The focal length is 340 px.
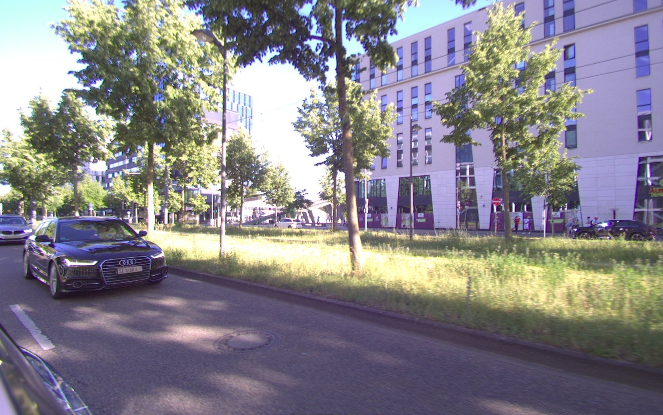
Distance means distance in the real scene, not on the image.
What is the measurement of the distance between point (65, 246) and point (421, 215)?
4165 cm

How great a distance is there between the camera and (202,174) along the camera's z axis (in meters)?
35.2

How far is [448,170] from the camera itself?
42279mm

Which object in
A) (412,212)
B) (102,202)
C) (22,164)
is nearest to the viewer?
(22,164)

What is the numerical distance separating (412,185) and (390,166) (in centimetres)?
2428

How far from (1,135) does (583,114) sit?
147 ft

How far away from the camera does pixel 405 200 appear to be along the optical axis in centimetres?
4625

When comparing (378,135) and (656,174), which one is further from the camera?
(656,174)

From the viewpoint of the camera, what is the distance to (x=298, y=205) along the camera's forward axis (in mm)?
62705

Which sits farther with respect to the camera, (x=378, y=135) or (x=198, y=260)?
(x=378, y=135)

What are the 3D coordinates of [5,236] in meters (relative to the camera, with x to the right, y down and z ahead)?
(-16.36, 1.48, 17.56)

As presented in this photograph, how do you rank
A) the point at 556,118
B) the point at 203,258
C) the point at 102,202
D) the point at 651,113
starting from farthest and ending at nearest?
the point at 102,202
the point at 651,113
the point at 556,118
the point at 203,258

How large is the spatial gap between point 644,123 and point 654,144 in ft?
14.0

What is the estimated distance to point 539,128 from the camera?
15.8 m

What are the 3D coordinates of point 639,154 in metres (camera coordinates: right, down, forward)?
(27.92, -4.48, 30.72)

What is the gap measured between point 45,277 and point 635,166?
136 feet

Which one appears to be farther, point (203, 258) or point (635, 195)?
point (635, 195)

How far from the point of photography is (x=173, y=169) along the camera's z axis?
36430 millimetres

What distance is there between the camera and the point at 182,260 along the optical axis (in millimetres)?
9177

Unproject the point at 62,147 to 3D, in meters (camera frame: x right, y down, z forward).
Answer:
(-14.67, -3.17, 19.14)

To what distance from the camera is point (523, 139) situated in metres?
15.7

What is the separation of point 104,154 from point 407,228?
36.0 meters

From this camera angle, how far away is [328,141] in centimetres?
2133
